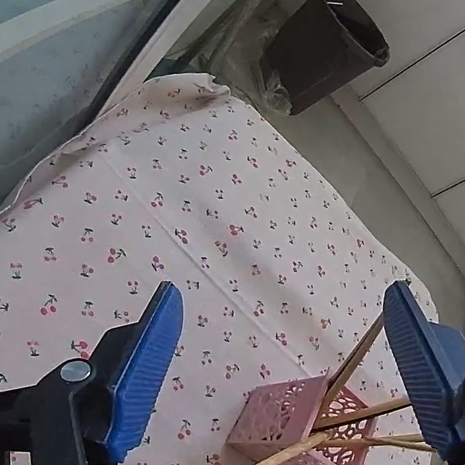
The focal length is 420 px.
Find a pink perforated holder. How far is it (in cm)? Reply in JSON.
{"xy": [279, 414], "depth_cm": 31.0}
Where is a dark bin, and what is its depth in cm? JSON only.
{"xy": [328, 41], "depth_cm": 89.9}
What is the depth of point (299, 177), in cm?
55.9
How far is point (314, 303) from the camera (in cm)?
46.9
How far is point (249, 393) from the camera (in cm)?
36.5
